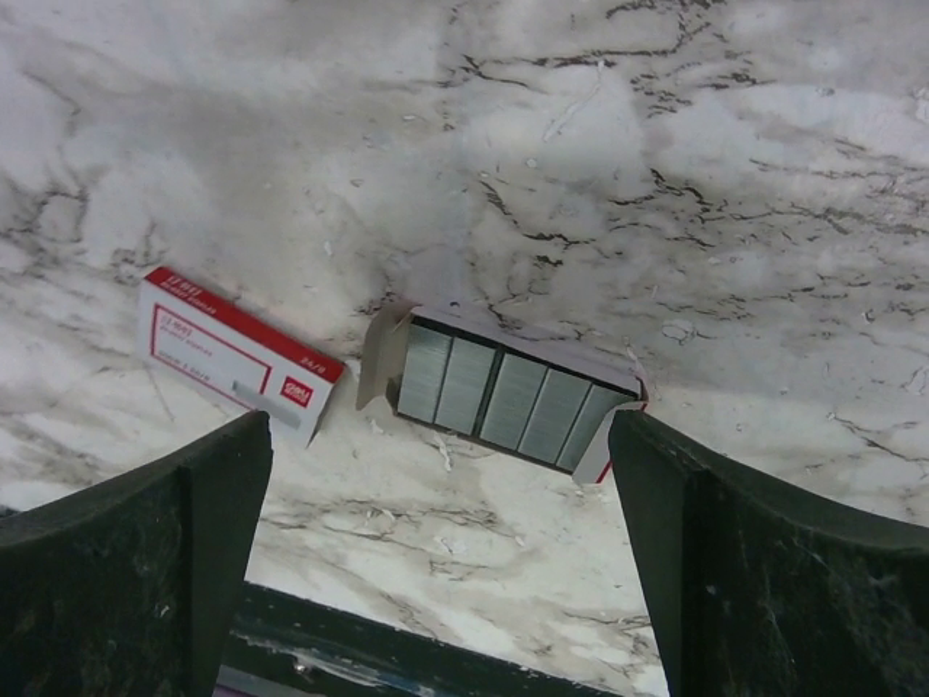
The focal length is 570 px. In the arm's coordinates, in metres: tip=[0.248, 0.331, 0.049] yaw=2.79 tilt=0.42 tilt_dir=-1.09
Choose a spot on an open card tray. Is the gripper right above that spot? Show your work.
Open card tray: pixel (378, 353)
Going straight down, the gripper lands at: (466, 371)
Offset right in the image ≈ -0.030 m
Offset up in the image ≈ -0.002 m
Image right, in the arm's axes = (cos(yaw), sin(yaw)) = (cos(2.79), sin(2.79)) = (-0.939, 0.344)
Image up, in the arm's axes = (-sin(yaw), cos(yaw)) = (-0.344, -0.939)
Move = offset right × image right + offset up × image up = -0.030 × (-0.939, 0.344) + (-0.002) × (-0.344, -0.939) = (0.029, -0.008) m
Target = tip + move = (0.248, 0.331) + (0.029, -0.008) = (0.277, 0.323) m
Distance to move = √(0.029² + (-0.008)²) = 0.030 m
Lined up (within 0.02 m)? 0.030 ≥ 0.02, so no
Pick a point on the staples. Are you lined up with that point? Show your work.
Staples: pixel (500, 395)
Going straight down, the gripper lands at: (466, 371)
Offset right in the image ≈ 0.010 m
Offset up in the image ≈ -0.007 m
Image right, in the arm's axes = (cos(yaw), sin(yaw)) = (cos(2.79), sin(2.79)) = (-0.939, 0.344)
Image up, in the arm's axes = (-sin(yaw), cos(yaw)) = (-0.344, -0.939)
Move = offset right × image right + offset up × image up = 0.010 × (-0.939, 0.344) + (-0.007) × (-0.344, -0.939) = (-0.007, 0.010) m
Target = tip + move = (0.248, 0.331) + (-0.007, 0.010) = (0.241, 0.341) m
Distance to move = √((-0.007)² + 0.010²) = 0.012 m
Lined up (within 0.02 m)? 0.012 < 0.02, so yes
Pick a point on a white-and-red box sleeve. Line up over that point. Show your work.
White-and-red box sleeve: pixel (240, 353)
Going straight down, the gripper lands at: (466, 371)
Offset right in the image ≈ -0.074 m
Offset up in the image ≈ -0.006 m, ignoring height (the point only appears above the landing spot because of the viewpoint)
Image right, in the arm's axes = (cos(yaw), sin(yaw)) = (cos(2.79), sin(2.79)) = (-0.939, 0.344)
Image up, in the arm's axes = (-sin(yaw), cos(yaw)) = (-0.344, -0.939)
Move = offset right × image right + offset up × image up = -0.074 × (-0.939, 0.344) + (-0.006) × (-0.344, -0.939) = (0.072, -0.020) m
Target = tip + move = (0.248, 0.331) + (0.072, -0.020) = (0.320, 0.311) m
Distance to move = √(0.072² + (-0.020)²) = 0.075 m
Already lined up (within 0.02 m)? 0.075 ≥ 0.02, so no
